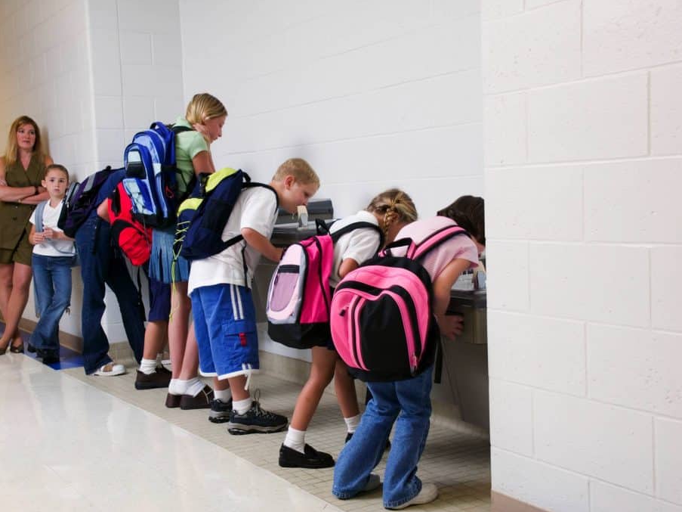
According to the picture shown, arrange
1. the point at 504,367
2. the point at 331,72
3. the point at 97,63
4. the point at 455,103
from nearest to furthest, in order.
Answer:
1. the point at 504,367
2. the point at 455,103
3. the point at 331,72
4. the point at 97,63

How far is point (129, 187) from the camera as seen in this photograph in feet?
13.3

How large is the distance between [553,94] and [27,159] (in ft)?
14.7

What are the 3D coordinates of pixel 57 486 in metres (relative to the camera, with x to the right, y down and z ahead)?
(-1.00, 0.81, 2.89)

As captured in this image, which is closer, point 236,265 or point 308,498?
point 308,498

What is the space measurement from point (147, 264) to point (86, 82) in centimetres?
133

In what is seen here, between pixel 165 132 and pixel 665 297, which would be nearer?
pixel 665 297

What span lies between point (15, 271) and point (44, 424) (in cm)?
228

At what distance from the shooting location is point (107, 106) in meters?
5.08

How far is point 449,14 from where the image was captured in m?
3.30

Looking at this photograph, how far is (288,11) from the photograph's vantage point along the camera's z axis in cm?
426

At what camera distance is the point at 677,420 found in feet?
6.45

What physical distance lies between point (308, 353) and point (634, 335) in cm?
248

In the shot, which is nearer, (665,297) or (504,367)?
(665,297)

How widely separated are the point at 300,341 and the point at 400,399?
1.36 feet

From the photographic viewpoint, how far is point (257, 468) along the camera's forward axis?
2989 mm

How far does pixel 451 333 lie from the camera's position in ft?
8.90

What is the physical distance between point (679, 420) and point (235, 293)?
1.89 m

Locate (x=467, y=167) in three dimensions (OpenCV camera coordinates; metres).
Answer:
(0.51, -0.35, 3.29)

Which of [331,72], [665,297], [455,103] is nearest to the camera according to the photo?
[665,297]

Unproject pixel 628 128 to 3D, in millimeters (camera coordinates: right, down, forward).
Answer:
(699, -308, 2014)

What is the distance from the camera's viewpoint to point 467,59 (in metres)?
3.25

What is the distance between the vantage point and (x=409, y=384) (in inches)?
101
